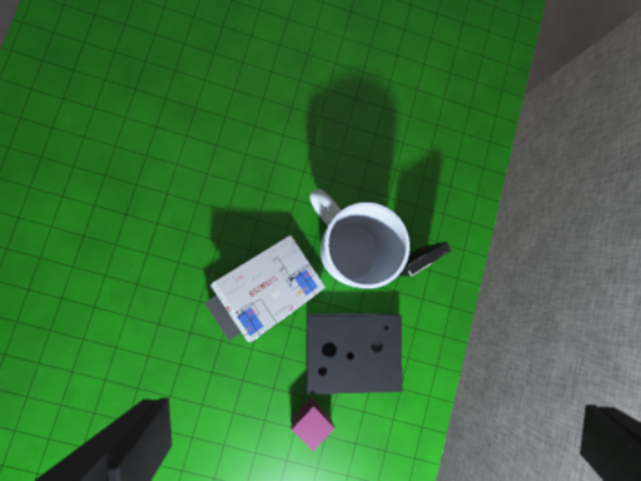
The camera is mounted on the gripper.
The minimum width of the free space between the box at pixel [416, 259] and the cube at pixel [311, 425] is 15.6 cm.
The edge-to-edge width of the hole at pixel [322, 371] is 1.0 cm.
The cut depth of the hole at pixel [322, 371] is 0.6 cm.
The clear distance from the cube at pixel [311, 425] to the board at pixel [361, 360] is 0.8 cm.
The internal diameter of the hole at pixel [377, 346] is 1.3 cm.
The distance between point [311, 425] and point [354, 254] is 18.0 cm.
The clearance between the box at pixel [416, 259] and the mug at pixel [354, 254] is 0.8 cm.
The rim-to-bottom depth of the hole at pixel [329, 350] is 1.2 cm.
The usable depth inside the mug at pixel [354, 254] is 8.8 cm.
